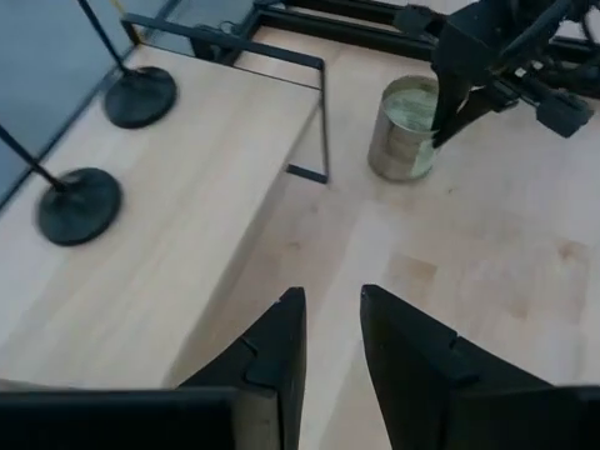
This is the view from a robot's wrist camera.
Q: For this photo, is pixel (509, 76) or pixel (319, 144) closer to the camera? Reply in plain English.
A: Between pixel (509, 76) and pixel (319, 144), the lens is nearest to pixel (509, 76).
Q: How far away does pixel (73, 293) sit from the point where this was shot? Reply in plain English.
A: In this image, the depth of pixel (73, 293) is roughly 28.5 cm.
Q: Who is nearer to the camera, pixel (349, 148) or pixel (476, 241)? Reply in plain English.
A: Of pixel (349, 148) and pixel (476, 241), the camera is closer to pixel (476, 241).
Q: Checking: how far is pixel (376, 366) from my camera right now? Reply in plain English.
A: Relative to the camera, pixel (376, 366) sits at a depth of 9.0 cm.
Q: what is distance of pixel (454, 225) to the camera
Reply in plain English.
A: The estimated depth of pixel (454, 225) from the camera is 44.2 cm.
